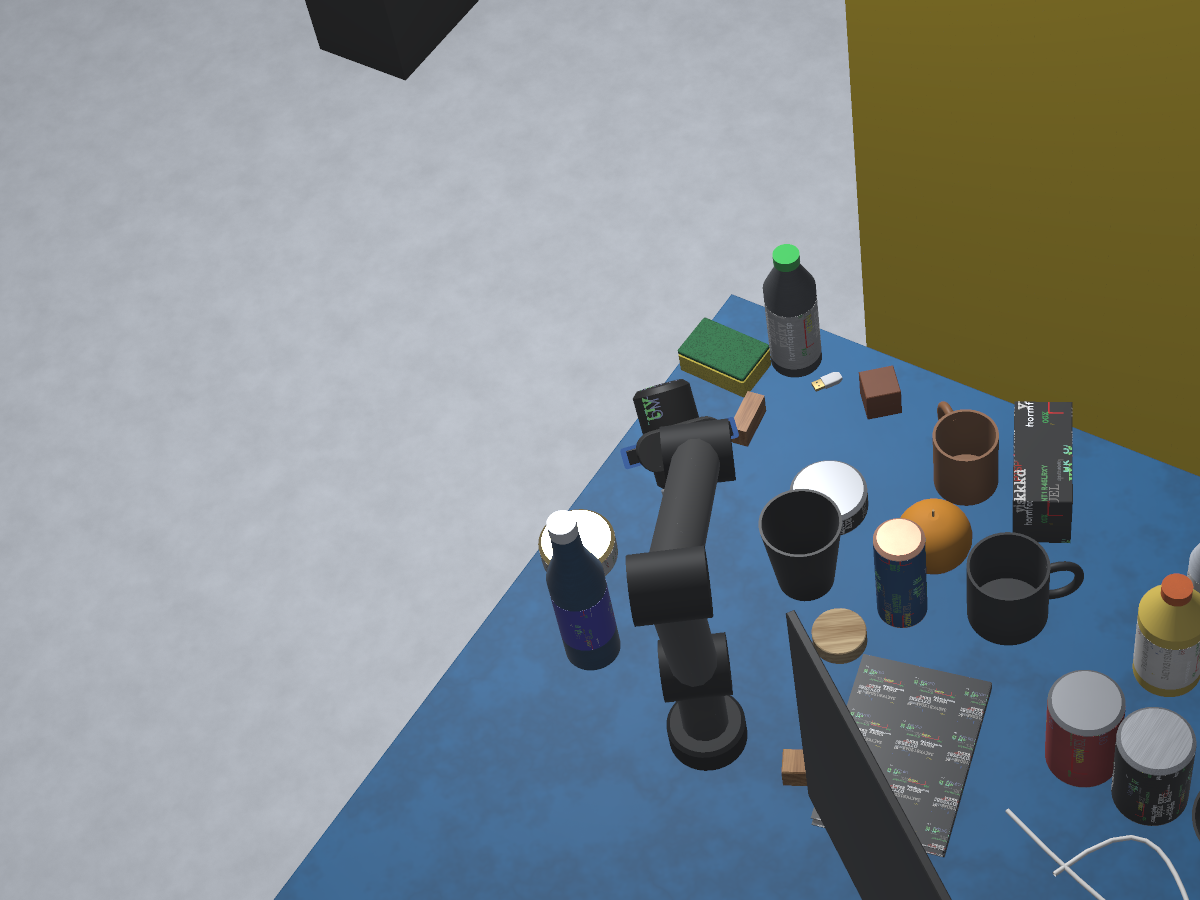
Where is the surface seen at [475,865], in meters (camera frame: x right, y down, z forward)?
(-0.126, 0.420, 2.237)

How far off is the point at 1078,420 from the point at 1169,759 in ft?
3.22

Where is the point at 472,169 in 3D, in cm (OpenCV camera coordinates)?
(-21.8, -48.1, 379.3)

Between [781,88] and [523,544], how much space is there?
3.325ft

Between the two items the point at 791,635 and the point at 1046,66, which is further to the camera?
the point at 1046,66

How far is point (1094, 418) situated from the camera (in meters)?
2.98

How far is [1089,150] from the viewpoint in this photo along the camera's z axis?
2.60 m

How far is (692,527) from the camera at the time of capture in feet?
6.39

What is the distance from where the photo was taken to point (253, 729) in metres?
3.16

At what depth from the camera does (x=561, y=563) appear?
222.8 cm

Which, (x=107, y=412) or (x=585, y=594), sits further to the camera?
(x=107, y=412)

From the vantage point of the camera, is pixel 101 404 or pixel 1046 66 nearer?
pixel 1046 66

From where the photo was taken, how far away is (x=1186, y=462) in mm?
2935

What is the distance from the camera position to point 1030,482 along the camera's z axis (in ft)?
7.67

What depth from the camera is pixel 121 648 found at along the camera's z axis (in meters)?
3.28

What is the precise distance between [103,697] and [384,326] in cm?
76.9

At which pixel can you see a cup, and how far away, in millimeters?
(799, 535), 2386 millimeters

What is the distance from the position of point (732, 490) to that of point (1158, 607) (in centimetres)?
51.8

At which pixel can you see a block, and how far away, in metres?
[749, 417], 2.502 metres
